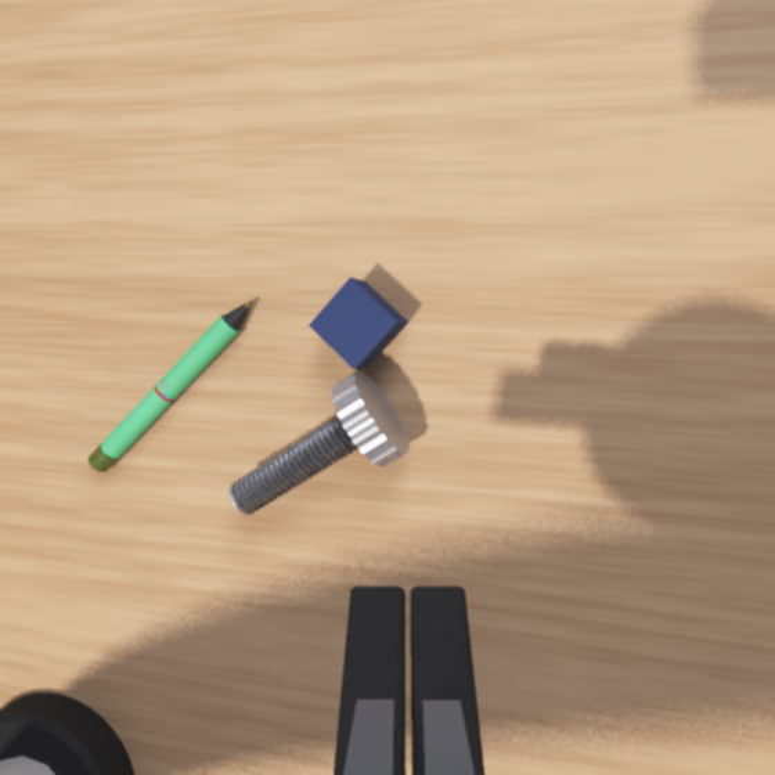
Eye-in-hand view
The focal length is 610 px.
Along the gripper's pointing direction, how far is the fingertip plane from the bolt at (328, 444)?

11.7 cm.

how far the block at (357, 323) from gripper fingers

13.6 cm.

Between the surface at (746, 129) and the surface at (226, 518), which sits closer to the tool tip?

The surface at (226, 518).

So how far away from us is the pen at (169, 388) in this picture?

26.9 cm.

Compared with the jaws, is the bolt at (328, 444) on the left or the right?

Left.

the 3d offset from hand to the surface at (377, 128) in hand frame

1.2 cm left, 5.6 cm up, 19.1 cm forward.

